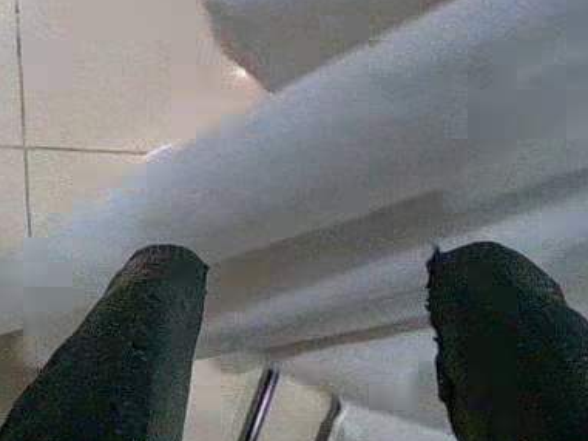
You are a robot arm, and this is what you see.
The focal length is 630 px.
**Question:** Less than 180 mm from the camera: is that where the surface at x=155, y=279 is?
**Answer:** yes

**Question:** Estimate the camera's range to the surface at x=16, y=131.
**Answer:** Seen from the camera, the surface at x=16, y=131 lies at a depth of 704 mm.

**Question:** Straight-line distance, the surface at x=40, y=190 to the surface at x=155, y=279?
**Answer:** The distance separating the surface at x=40, y=190 and the surface at x=155, y=279 is roughly 684 mm.

**Question:** The surface at x=170, y=299 to the surface at x=551, y=281, how far?
**Answer:** The real-world distance between the surface at x=170, y=299 and the surface at x=551, y=281 is approximately 52 mm.

**Question:** How far does the camera sit from the surface at x=170, y=299?
**Answer:** Measured from the camera, the surface at x=170, y=299 is 83 mm away.

**Question:** Can you tell how far the surface at x=551, y=281 is from the camera?
**Answer:** Along the camera's viewing axis, the surface at x=551, y=281 is 86 mm out.

